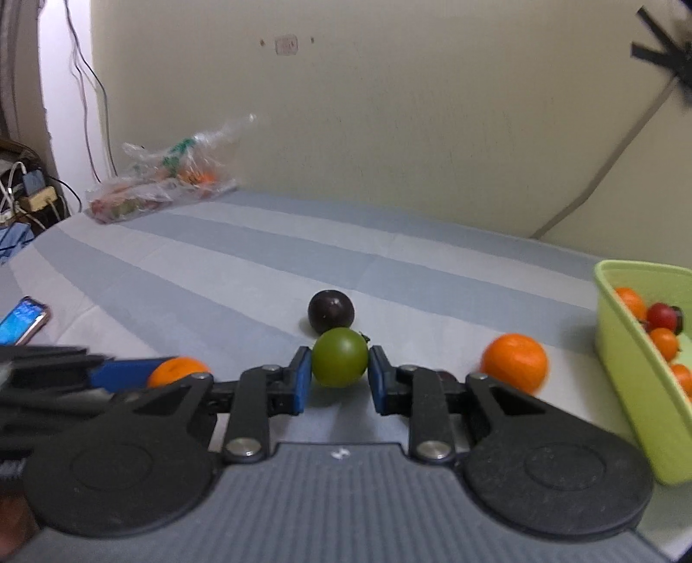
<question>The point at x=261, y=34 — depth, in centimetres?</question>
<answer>33.6cm</answer>
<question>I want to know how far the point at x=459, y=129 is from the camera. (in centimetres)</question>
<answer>31.4cm</answer>
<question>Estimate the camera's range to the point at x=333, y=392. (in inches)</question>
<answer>6.6in</answer>
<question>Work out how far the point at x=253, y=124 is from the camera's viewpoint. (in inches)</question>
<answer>16.5in</answer>
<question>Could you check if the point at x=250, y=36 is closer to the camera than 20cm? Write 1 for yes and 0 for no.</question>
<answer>0</answer>
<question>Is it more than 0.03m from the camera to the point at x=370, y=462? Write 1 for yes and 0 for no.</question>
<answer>1</answer>
